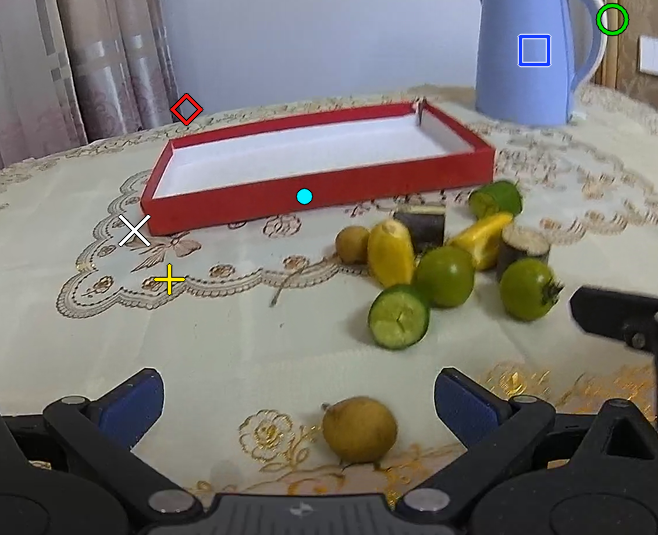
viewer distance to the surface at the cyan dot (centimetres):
35.4
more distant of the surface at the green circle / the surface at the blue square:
surface at the green circle
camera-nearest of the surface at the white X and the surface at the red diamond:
surface at the white X
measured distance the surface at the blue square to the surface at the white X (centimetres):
54.8
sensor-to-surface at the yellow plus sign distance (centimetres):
29.7
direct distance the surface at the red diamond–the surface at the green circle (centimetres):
132.2
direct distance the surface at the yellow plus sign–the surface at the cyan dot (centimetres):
12.9
